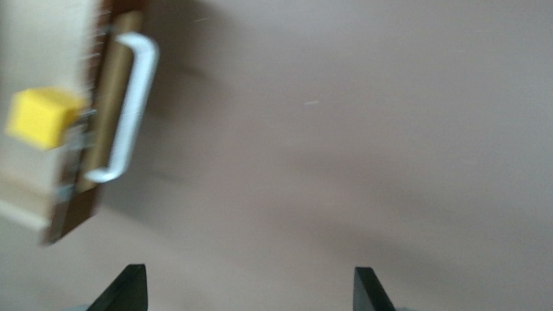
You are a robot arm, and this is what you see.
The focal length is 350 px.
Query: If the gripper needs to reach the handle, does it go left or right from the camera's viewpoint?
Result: Left.
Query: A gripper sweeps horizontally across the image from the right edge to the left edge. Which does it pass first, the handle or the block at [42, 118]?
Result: The handle.
